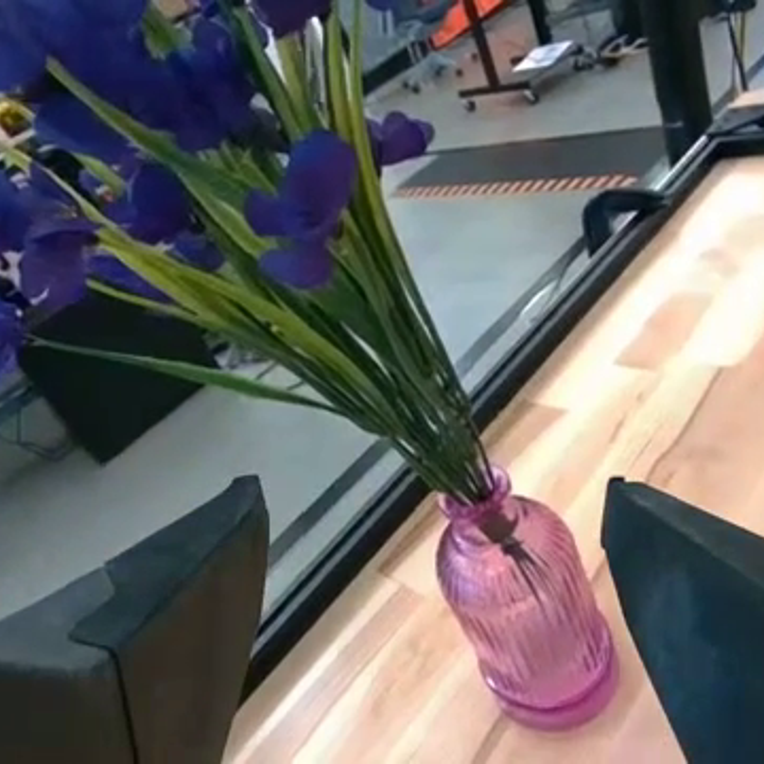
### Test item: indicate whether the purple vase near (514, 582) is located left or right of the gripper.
right

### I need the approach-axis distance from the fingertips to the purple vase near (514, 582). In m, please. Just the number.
0.139

